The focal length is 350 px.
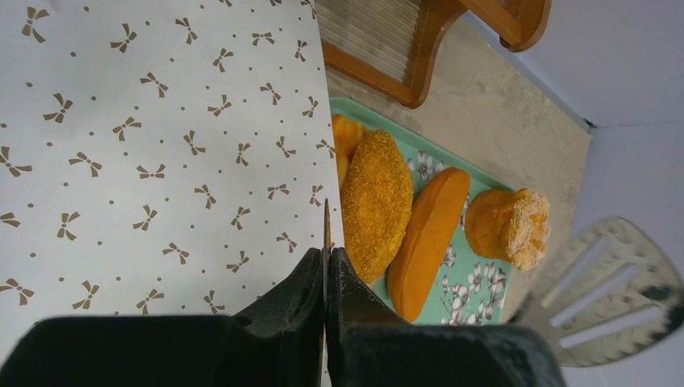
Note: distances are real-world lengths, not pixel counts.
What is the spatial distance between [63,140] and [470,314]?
0.571 metres

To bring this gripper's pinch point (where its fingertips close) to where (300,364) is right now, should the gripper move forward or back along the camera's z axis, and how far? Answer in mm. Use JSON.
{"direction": "back", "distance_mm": 81}

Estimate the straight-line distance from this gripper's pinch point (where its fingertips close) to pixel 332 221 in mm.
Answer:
145

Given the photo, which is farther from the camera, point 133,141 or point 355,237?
point 355,237

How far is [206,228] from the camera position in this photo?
10.02 inches

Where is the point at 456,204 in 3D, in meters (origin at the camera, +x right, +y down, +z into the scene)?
(0.139, 0.009, 0.439)

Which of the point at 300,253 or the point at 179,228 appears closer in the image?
the point at 179,228

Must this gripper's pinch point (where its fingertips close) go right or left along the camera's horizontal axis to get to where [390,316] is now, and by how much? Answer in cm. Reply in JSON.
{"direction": "right", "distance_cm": 1.7}

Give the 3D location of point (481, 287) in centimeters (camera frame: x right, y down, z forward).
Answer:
(22.7, 15.2, 58.2)

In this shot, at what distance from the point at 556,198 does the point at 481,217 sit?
0.293 meters

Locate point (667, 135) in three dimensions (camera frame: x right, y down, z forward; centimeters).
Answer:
(65.3, -12.6, 70.1)

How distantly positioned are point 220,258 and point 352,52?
0.279m

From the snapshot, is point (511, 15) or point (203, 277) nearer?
point (203, 277)

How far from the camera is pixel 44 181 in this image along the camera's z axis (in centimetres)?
21.0

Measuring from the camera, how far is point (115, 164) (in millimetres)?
230

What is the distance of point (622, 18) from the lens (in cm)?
45.9

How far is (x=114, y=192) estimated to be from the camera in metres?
0.229

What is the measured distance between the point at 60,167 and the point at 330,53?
0.265m

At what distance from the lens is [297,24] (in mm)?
281

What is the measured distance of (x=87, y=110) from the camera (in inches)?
8.59

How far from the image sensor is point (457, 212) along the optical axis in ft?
1.453

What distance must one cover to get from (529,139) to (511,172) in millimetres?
82

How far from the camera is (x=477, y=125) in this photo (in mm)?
549

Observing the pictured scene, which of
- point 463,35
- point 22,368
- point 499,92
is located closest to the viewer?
point 22,368

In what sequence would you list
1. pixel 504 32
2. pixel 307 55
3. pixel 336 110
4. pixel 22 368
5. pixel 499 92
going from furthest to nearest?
pixel 499 92 > pixel 336 110 > pixel 504 32 > pixel 307 55 > pixel 22 368

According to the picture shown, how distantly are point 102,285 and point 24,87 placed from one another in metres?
0.126

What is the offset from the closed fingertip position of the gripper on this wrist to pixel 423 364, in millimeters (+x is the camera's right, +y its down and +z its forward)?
(14, -9, -118)
